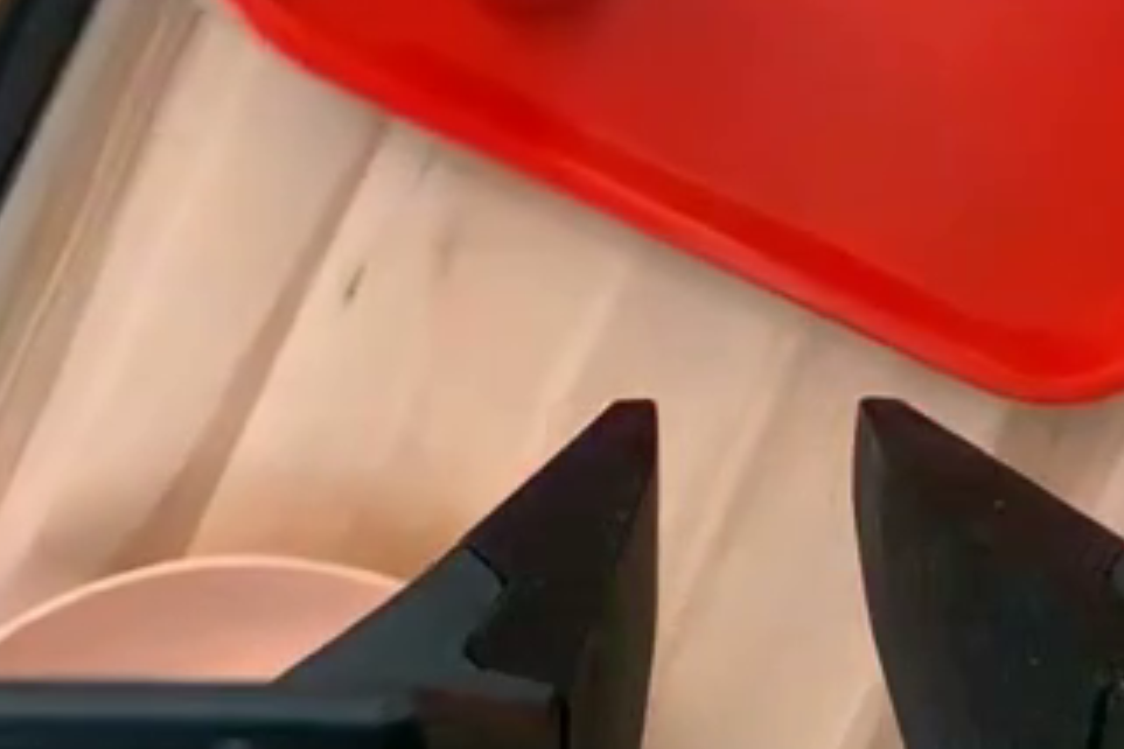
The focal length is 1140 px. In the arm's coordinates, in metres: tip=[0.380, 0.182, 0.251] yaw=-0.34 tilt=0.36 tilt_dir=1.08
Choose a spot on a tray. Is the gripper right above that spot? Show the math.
Tray: at (933, 78)
Where the gripper would land: (657, 325)
Gap right in the image ≈ 0.092 m
Gap up in the image ≈ 0.080 m
Image right, in the arm's axes = (cos(yaw), sin(yaw)) = (cos(-0.34), sin(-0.34)) = (0.943, -0.333)
Image up, in the arm's axes = (-sin(yaw), cos(yaw)) = (0.333, 0.943)
Move = gap right × image right + gap up × image up = 0.092 × (0.943, -0.333) + 0.080 × (0.333, 0.943) = (0.113, 0.045) m
Target = tip + move = (0.380, 0.182) + (0.113, 0.045) = (0.493, 0.227) m
Distance to move = √(0.113² + 0.045²) = 0.122 m
Lined up (within 0.02 m)? 0.122 ≥ 0.02, so no
